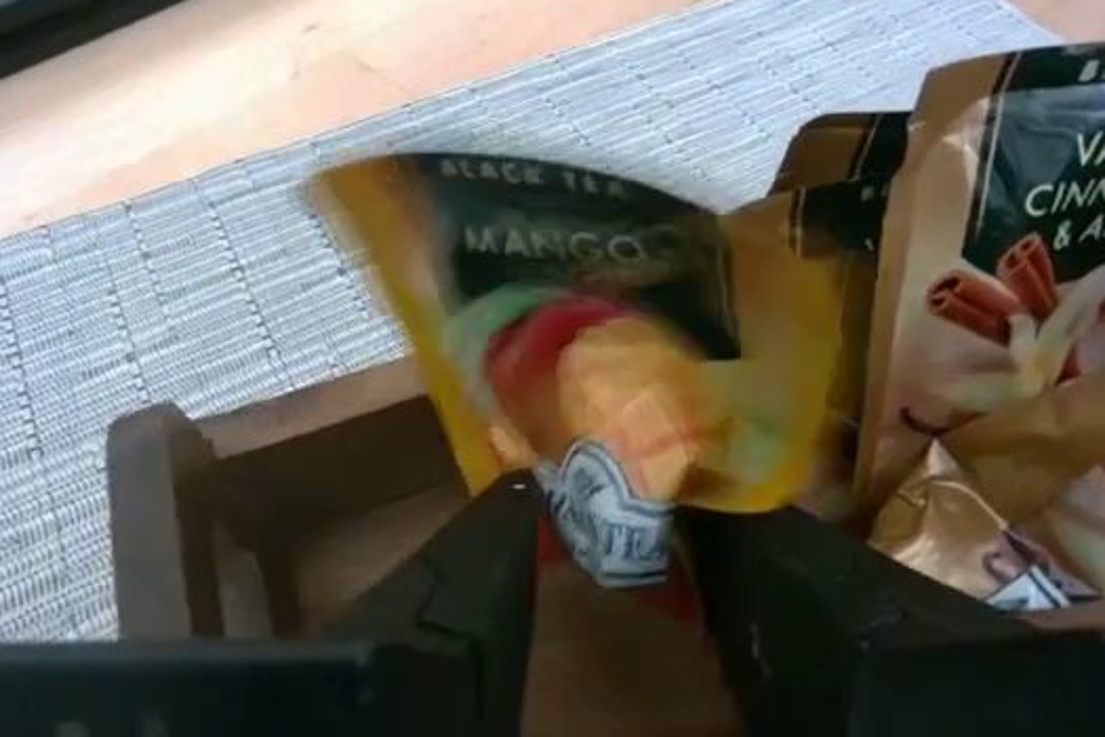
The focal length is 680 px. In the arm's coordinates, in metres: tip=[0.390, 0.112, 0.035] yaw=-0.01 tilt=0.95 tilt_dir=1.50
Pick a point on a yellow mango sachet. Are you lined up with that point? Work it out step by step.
Yellow mango sachet: at (590, 359)
Spot straight below the gripper: (607, 483)
Offset right in the picture ≈ -0.006 m
Offset up in the picture ≈ 0.007 m
Picture right, in the arm's axes = (cos(yaw), sin(yaw)) = (cos(-0.01), sin(-0.01)) = (1.000, -0.010)
Picture up, in the arm's axes = (-sin(yaw), cos(yaw)) = (0.010, 1.000)
Move = offset right · picture right + offset up · picture up = -0.006 · (1.000, -0.010) + 0.007 · (0.010, 1.000) = (-0.006, 0.007) m
Goal = tip + move = (0.390, 0.112) + (-0.006, 0.007) = (0.384, 0.119) m
Distance to move = √((-0.006)² + 0.007²) = 0.009 m
Lined up (within 0.02 m)? 0.009 < 0.02, so yes
